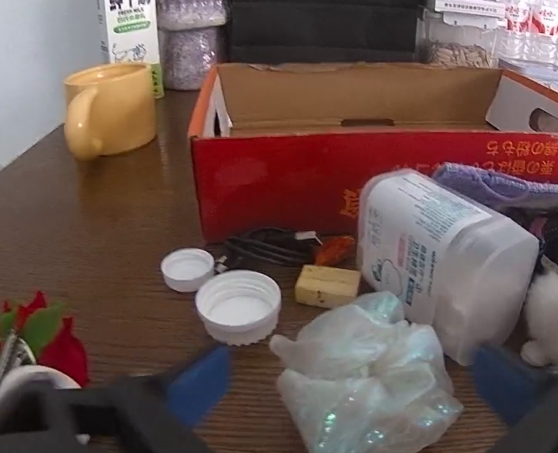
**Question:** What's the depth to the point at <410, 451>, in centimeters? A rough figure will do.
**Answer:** approximately 14 cm

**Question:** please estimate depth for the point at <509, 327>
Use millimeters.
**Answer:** approximately 192 mm

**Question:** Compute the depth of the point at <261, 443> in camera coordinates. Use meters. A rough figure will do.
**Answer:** approximately 0.17 m

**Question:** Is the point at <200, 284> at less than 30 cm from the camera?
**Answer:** yes

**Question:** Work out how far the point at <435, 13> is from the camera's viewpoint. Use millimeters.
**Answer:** approximately 537 mm

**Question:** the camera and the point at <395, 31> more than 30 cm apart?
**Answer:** yes

